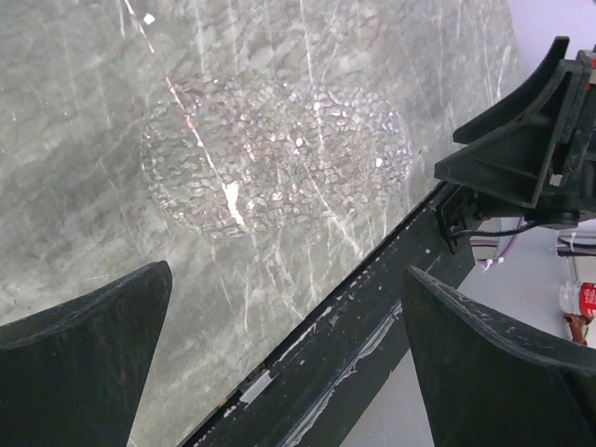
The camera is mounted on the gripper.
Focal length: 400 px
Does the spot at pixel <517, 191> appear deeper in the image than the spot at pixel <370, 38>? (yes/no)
no
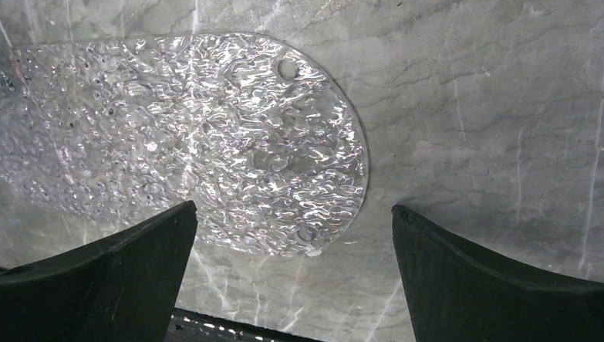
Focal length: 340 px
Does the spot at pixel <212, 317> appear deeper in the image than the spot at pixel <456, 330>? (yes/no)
yes
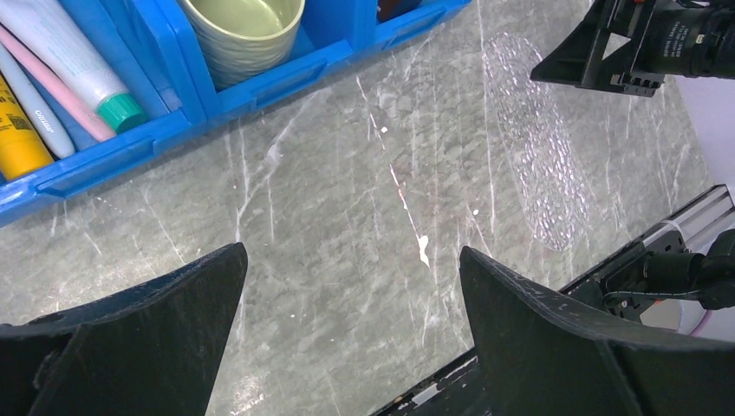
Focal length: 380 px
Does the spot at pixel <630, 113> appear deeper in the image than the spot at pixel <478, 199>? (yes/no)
yes
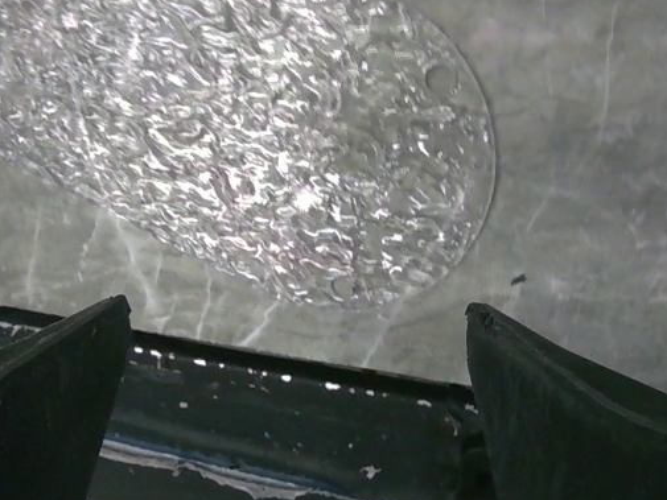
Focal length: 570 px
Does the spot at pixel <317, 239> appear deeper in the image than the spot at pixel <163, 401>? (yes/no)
no
